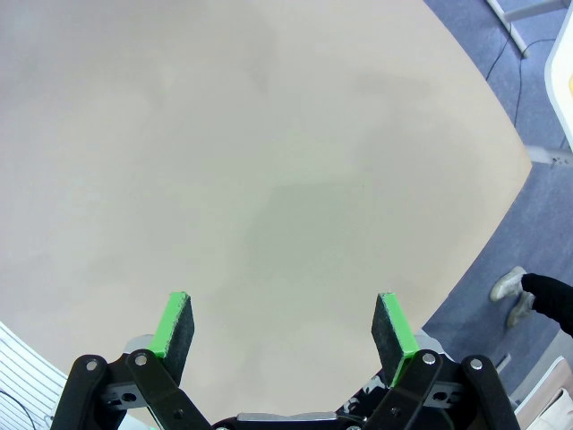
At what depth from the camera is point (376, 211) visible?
0.320 meters

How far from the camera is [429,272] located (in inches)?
13.90

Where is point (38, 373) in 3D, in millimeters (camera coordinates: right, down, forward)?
(-313, 190, 285)

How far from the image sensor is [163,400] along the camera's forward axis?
69mm

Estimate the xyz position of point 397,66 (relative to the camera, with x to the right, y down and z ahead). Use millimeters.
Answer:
(112, -158, 290)

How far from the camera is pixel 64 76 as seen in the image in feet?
0.752

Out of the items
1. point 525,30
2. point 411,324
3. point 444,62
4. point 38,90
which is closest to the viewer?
point 38,90

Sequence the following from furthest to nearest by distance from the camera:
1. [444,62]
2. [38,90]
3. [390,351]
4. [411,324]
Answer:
[411,324] → [444,62] → [38,90] → [390,351]

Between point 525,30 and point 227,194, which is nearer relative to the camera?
point 227,194

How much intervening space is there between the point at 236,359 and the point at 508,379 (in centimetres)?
250.1

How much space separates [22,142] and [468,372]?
14.55 inches

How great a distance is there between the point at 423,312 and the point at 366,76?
0.922 ft

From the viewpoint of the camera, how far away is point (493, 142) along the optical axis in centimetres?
33.3

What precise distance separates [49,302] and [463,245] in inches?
18.97

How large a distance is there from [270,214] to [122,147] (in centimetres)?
15.1

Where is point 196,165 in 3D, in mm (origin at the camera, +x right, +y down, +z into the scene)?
(-80, -50, 276)

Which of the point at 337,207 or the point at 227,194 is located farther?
the point at 337,207

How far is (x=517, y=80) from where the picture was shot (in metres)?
1.280

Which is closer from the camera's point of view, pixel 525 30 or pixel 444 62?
pixel 444 62

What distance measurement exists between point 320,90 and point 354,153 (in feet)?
0.224

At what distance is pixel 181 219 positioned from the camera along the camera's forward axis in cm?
28.4

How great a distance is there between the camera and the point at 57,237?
0.261 meters

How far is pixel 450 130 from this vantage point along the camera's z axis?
0.317 metres
